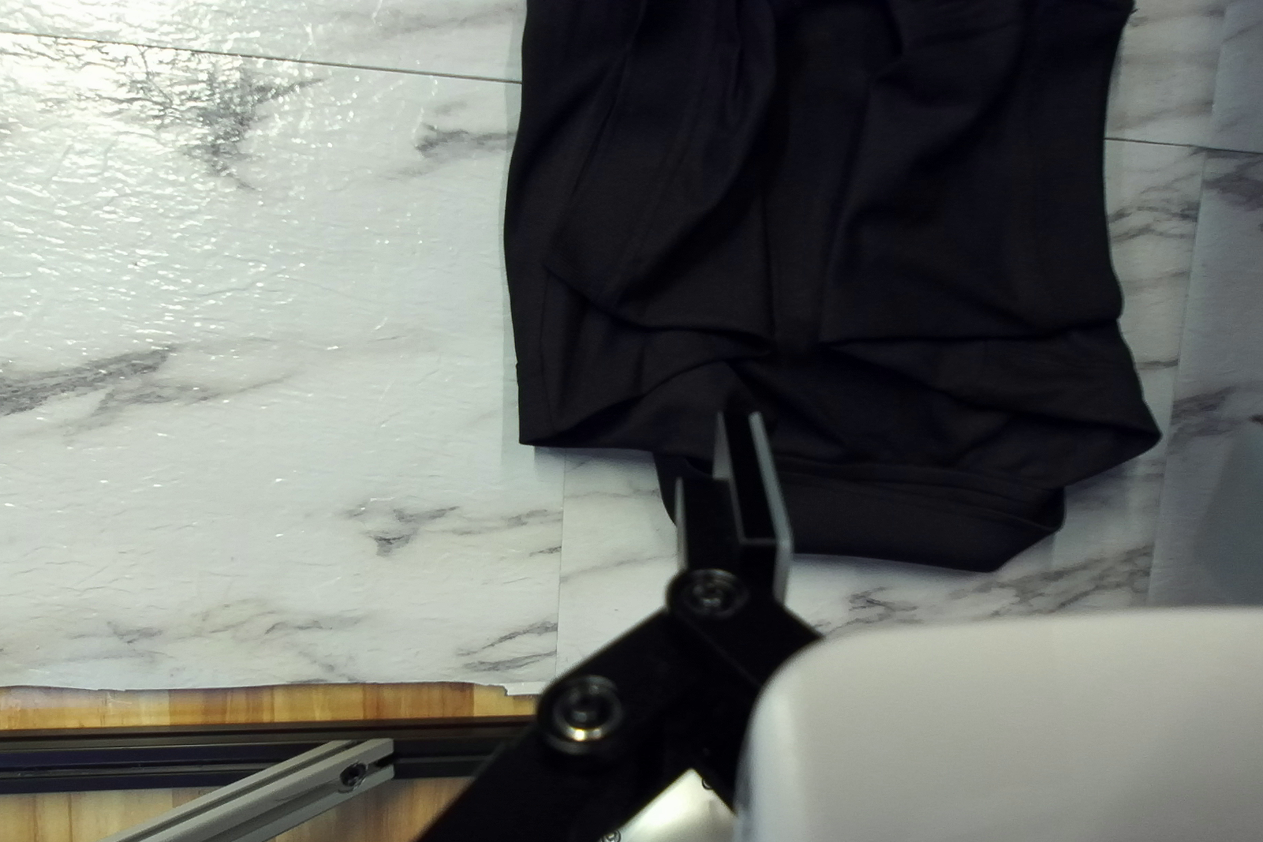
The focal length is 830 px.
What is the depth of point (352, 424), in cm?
36.7
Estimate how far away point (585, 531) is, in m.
0.389
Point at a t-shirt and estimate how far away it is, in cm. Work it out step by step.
Location: (915, 268)
Edge pixels: (508, 284), (1117, 284)
Size in the image = 1117 - 508 = 609 px
True size ~ 27.7 cm
Depth = focal length * true size / size in the image = 830 * 27.7 / 609 = 37.8 cm
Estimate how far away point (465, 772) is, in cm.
39.3
